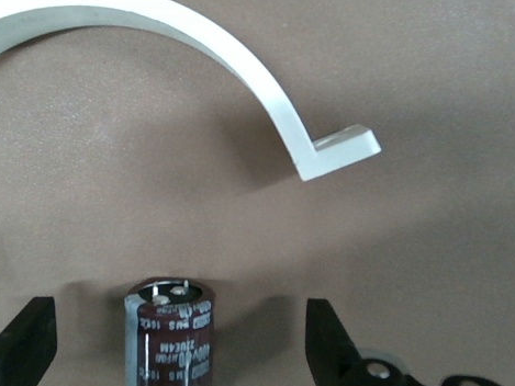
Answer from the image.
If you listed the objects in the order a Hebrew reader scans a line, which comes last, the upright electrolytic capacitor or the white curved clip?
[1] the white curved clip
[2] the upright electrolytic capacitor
[1]

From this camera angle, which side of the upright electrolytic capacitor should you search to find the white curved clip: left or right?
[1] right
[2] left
[2]

